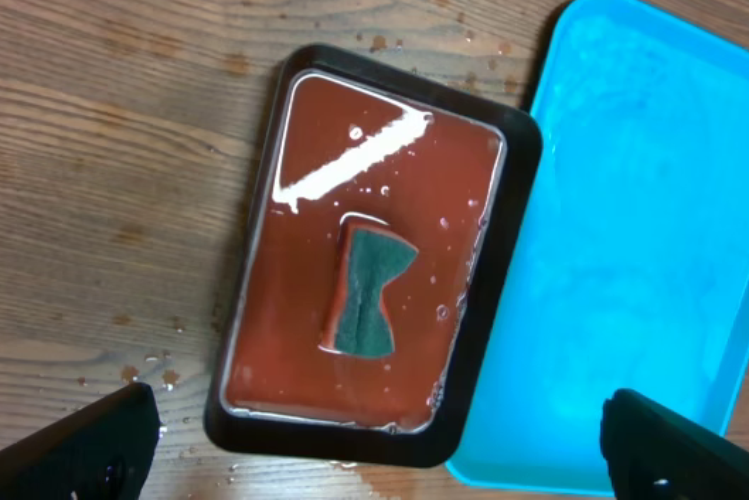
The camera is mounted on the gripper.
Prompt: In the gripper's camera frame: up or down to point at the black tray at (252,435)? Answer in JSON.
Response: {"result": "down"}

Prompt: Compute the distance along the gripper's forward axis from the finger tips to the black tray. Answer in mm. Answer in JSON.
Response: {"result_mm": 168}

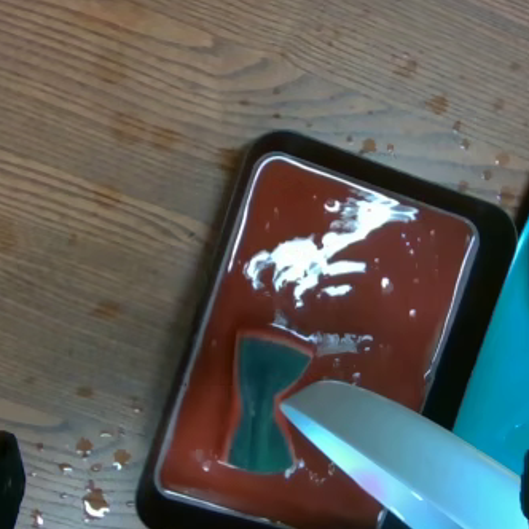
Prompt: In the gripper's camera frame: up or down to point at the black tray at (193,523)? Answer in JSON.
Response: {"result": "down"}

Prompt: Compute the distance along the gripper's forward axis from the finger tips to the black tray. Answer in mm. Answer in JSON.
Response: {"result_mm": 180}

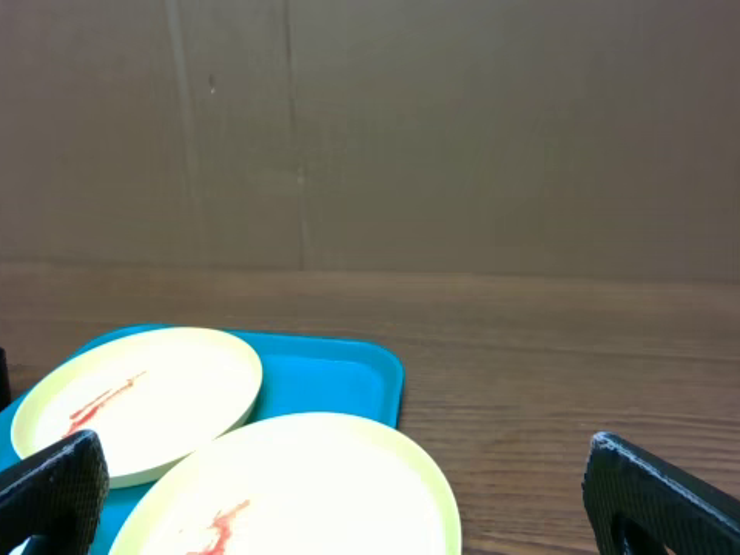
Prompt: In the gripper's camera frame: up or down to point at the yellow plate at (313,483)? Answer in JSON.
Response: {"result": "down"}

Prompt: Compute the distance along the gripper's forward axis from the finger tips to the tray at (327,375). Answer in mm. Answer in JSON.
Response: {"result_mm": 281}

